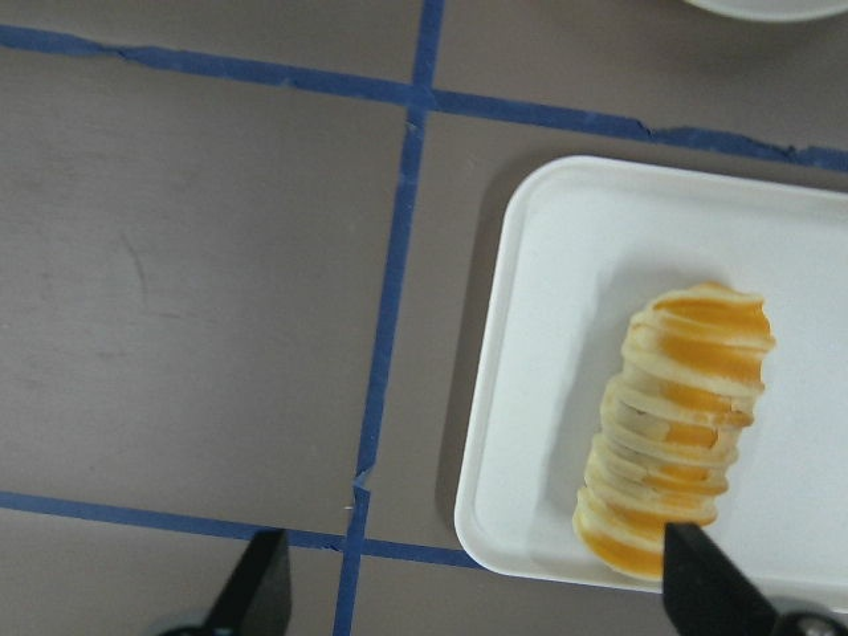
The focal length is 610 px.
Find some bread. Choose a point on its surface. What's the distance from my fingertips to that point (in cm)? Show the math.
Where the fingertips would meet: at (473, 544), depth: about 16.0 cm
Bread: at (679, 404), depth: about 27.9 cm
Ahead = object depth - fingertip depth = 27.9 - 16.0 = 11.9 cm
Right of the fingertips: about 10.2 cm
Down from the fingertips: about -1.9 cm
Total distance = sqrt(ahead^2 + right^2 + down^2) = sqrt(11.9^2 + 10.2^2 + (-1.9)^2) = 15.8 cm
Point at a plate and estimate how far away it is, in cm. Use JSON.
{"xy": [604, 235], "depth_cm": 30.1}
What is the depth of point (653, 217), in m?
0.299
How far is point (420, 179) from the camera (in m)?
0.297
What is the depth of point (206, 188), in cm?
29.8
